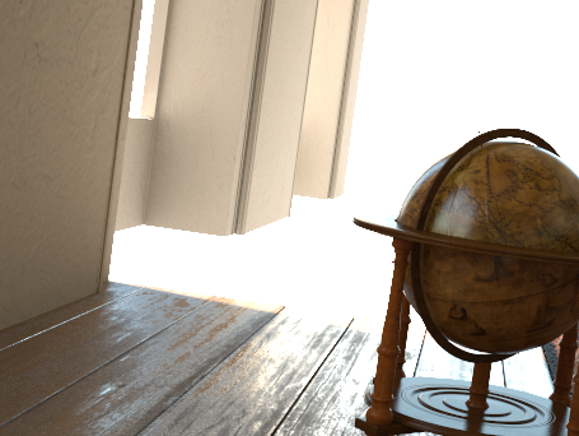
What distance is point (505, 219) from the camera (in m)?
4.35

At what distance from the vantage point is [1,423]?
15.2 feet

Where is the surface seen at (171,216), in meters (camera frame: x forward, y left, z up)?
(12.25, 1.25, 0.02)

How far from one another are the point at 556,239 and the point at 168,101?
8268mm

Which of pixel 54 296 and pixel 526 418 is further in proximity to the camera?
pixel 54 296

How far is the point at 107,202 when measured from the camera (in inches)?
307

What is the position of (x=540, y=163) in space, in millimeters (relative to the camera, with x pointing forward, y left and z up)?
(4503, -1016, 219)

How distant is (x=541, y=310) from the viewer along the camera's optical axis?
14.5 feet

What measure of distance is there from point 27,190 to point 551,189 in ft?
10.4

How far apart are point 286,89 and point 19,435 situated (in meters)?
9.88

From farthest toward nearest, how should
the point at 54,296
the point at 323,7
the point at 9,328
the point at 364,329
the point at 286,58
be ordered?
1. the point at 323,7
2. the point at 286,58
3. the point at 364,329
4. the point at 54,296
5. the point at 9,328

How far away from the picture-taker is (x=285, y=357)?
6.49 m

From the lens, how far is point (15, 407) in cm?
489

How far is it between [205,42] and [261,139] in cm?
138

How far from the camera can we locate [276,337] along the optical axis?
7.05 m

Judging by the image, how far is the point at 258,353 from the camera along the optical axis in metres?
6.50

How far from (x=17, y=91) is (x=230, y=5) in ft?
20.3

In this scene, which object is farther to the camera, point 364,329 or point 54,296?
point 364,329

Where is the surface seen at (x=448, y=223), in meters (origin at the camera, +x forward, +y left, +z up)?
(4.43, -0.63, -0.02)

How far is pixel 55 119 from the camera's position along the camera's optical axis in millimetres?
6651

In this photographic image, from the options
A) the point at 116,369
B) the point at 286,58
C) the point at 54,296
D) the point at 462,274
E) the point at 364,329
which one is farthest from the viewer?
the point at 286,58

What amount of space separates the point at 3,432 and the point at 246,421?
1067mm

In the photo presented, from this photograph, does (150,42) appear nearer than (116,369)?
No
